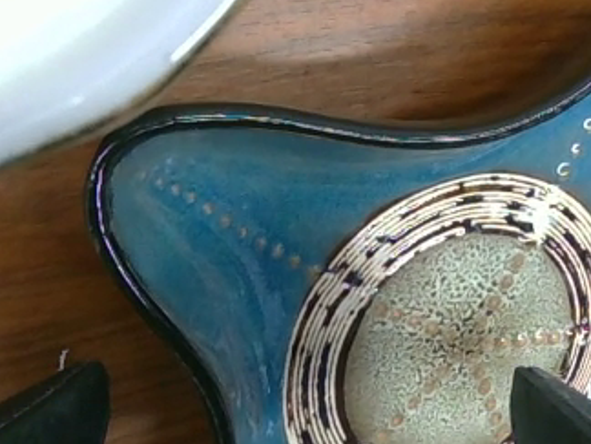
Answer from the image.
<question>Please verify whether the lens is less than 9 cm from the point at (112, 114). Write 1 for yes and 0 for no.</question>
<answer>0</answer>
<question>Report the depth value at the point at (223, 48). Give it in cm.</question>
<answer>15.5 cm</answer>
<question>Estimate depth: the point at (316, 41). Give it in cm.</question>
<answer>16.0 cm</answer>
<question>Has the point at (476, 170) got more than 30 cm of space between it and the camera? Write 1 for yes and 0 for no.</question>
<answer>0</answer>
